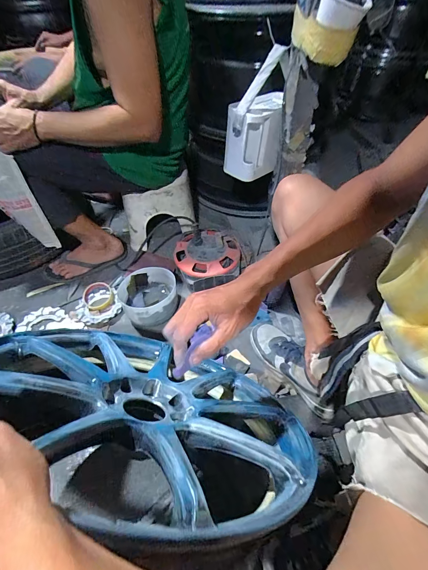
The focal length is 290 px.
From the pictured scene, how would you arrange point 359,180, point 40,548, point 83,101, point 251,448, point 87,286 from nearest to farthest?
point 40,548
point 251,448
point 359,180
point 83,101
point 87,286

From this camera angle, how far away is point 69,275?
899 millimetres

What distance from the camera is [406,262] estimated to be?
0.339 metres

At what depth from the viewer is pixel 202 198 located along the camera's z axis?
1.097 meters

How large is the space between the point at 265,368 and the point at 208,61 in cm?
75.5

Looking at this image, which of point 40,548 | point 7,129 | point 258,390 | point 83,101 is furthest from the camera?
point 83,101

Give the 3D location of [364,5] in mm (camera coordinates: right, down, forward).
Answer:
(235, -437, 450)

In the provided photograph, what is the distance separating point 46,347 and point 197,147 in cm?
78.0

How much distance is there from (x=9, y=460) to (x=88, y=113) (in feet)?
2.059

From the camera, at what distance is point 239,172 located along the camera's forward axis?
726 mm

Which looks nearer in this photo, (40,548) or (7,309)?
(40,548)

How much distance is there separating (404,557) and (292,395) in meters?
0.431

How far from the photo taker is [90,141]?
0.637m

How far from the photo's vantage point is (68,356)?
1.323 ft

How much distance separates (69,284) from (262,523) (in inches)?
33.46

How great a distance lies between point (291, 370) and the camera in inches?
25.30

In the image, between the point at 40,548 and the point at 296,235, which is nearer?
the point at 40,548

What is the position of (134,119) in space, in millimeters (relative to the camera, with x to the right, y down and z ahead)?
(-168, -349, 606)

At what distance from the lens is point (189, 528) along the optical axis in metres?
0.195

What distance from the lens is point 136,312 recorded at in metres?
0.727

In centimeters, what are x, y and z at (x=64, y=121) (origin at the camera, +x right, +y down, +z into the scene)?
(-30.5, -33.5, 58.7)

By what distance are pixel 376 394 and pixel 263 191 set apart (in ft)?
2.790

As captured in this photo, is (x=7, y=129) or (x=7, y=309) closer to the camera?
(x=7, y=129)
